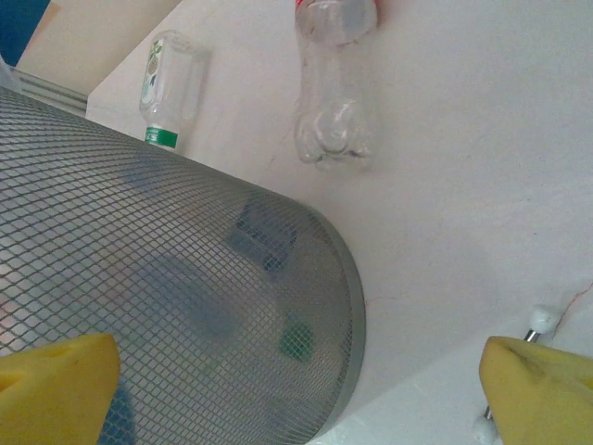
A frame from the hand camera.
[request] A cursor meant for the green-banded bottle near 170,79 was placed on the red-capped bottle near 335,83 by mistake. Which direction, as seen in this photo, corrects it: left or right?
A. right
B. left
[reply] B
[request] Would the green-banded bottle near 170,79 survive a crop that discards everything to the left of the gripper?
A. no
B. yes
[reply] A
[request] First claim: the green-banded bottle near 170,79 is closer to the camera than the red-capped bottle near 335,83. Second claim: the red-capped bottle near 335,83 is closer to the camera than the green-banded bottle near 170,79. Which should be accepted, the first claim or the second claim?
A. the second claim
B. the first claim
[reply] A
